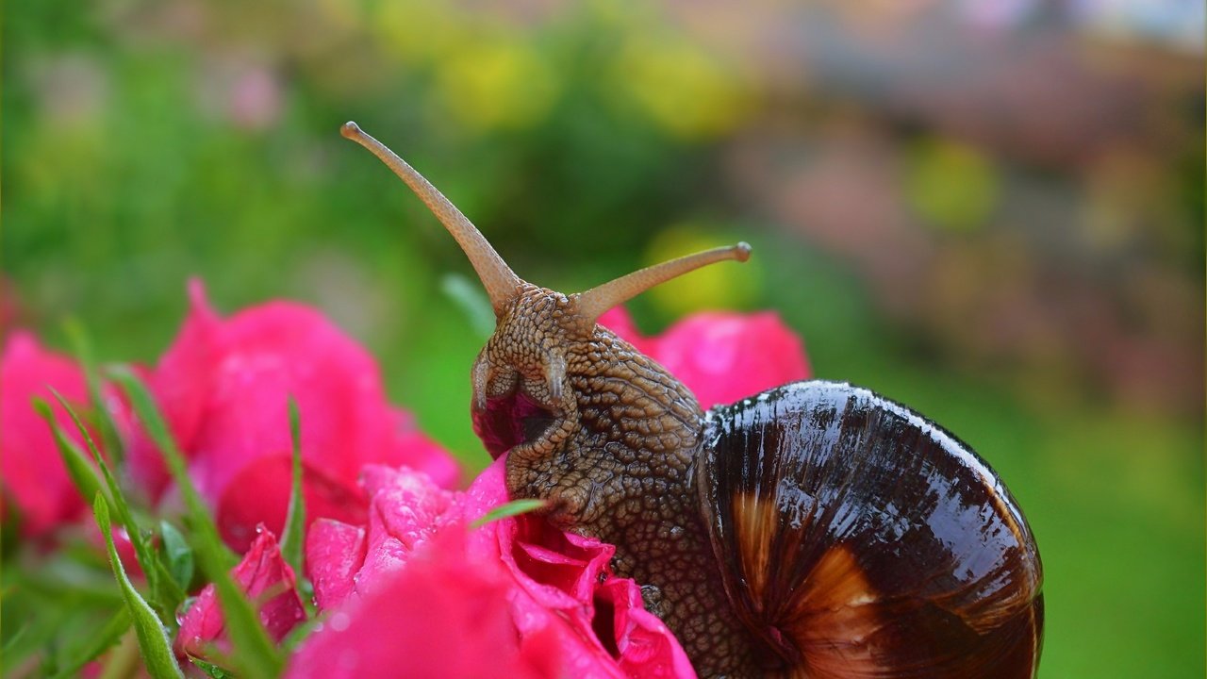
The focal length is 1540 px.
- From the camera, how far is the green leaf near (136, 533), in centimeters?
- 11.4 centimeters
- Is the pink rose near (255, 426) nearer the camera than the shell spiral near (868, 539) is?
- No
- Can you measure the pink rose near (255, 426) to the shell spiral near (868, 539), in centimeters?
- 5.9 centimeters
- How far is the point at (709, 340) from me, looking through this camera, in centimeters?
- 15.5 centimeters
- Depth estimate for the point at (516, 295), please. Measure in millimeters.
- 144 millimeters
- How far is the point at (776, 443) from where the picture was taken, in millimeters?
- 130 millimeters
